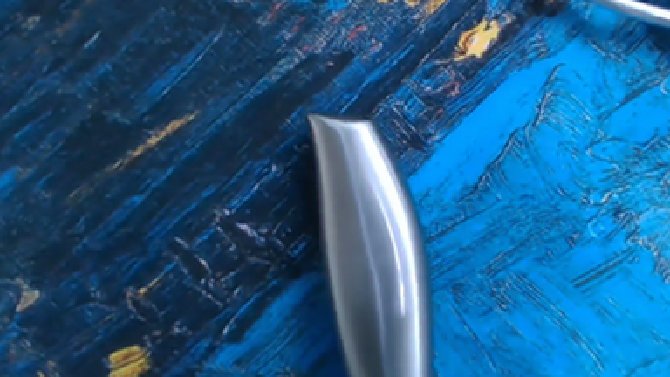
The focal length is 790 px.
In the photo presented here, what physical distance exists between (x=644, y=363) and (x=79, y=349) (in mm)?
184

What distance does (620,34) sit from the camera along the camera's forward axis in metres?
0.253

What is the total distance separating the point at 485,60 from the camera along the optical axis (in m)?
0.256

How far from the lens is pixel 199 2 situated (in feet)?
0.857

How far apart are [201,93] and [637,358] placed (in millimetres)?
168

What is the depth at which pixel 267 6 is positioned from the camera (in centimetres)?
25.9

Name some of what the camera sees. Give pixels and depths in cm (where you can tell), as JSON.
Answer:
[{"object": "painted blue cloth", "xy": [53, 140], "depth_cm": 26.4}, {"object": "knife", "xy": [374, 262]}]

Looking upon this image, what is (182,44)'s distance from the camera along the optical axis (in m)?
0.262

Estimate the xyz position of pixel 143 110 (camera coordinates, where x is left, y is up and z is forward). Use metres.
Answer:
(0.061, 0.025, 0.262)

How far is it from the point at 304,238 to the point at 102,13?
9.7cm

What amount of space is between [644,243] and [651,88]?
0.052 metres

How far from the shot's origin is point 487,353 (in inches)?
10.11

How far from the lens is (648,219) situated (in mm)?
253

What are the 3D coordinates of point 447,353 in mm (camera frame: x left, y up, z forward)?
(-37, -54, 258)

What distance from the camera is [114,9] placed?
26.3cm
